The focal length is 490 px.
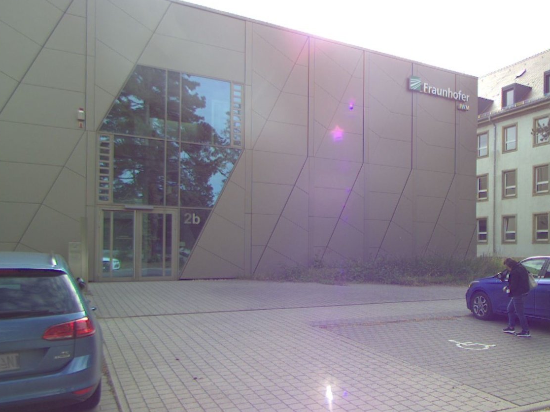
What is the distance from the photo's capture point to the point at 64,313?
4.22 meters

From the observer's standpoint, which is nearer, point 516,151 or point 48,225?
point 48,225

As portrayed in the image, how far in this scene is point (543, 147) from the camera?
1311 inches

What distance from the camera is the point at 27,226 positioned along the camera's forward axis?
54.7 ft

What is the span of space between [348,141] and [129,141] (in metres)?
20.5

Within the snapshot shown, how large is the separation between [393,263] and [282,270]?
4.35m

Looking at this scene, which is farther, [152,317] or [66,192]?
[66,192]

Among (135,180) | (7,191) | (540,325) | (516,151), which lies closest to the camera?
(540,325)

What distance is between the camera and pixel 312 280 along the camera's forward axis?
1710 centimetres

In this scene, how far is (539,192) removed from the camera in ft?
109

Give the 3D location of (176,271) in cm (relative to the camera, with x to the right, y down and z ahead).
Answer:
(-351, 234, 1833)

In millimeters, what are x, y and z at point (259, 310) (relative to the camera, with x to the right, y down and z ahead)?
(-310, 2212, 10660)

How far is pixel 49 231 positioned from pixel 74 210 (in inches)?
37.9

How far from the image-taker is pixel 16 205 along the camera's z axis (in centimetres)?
1661

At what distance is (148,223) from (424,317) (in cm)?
3367

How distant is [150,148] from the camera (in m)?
37.6

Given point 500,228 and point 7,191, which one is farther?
point 500,228

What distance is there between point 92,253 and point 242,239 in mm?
5234

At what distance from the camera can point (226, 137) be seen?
19350 mm

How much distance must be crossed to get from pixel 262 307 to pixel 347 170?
37.9 feet

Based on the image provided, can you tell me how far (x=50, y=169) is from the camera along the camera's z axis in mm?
17039

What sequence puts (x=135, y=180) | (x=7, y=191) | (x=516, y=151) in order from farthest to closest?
(x=135, y=180)
(x=516, y=151)
(x=7, y=191)

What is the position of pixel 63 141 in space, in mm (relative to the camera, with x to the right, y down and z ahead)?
(-6796, -1967, 17247)
